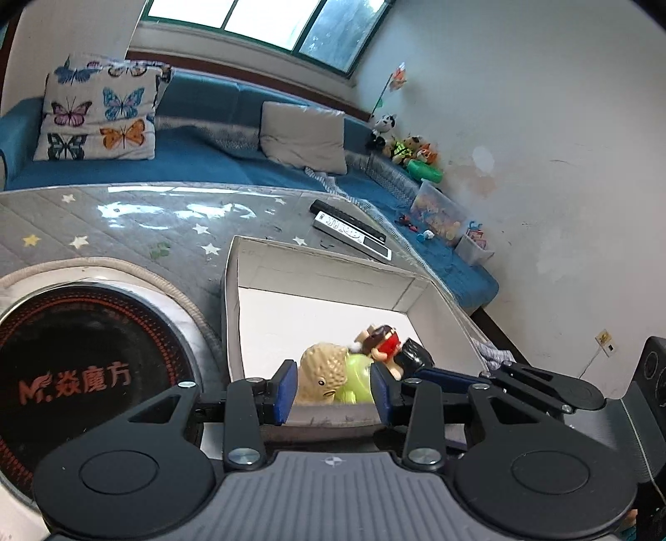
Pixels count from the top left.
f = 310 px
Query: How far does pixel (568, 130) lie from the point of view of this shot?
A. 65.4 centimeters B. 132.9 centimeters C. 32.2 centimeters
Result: B. 132.9 centimeters
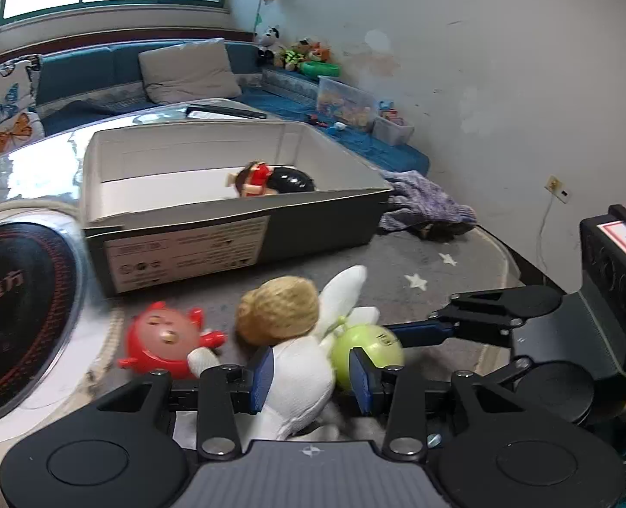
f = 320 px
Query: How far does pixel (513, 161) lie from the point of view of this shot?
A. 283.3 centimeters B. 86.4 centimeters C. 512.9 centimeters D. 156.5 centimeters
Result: D. 156.5 centimeters
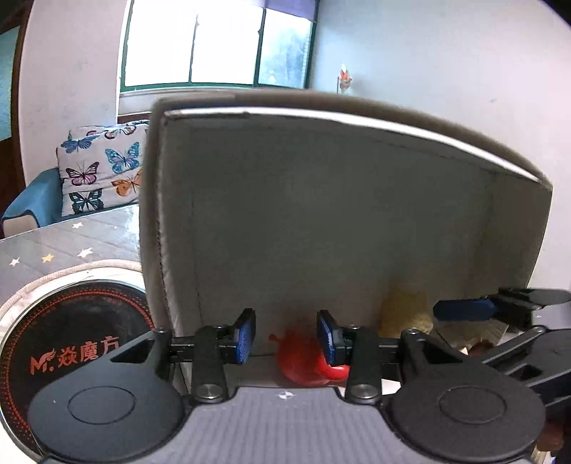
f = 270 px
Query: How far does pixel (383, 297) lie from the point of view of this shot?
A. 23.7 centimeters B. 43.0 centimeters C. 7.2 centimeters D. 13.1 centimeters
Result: A. 23.7 centimeters
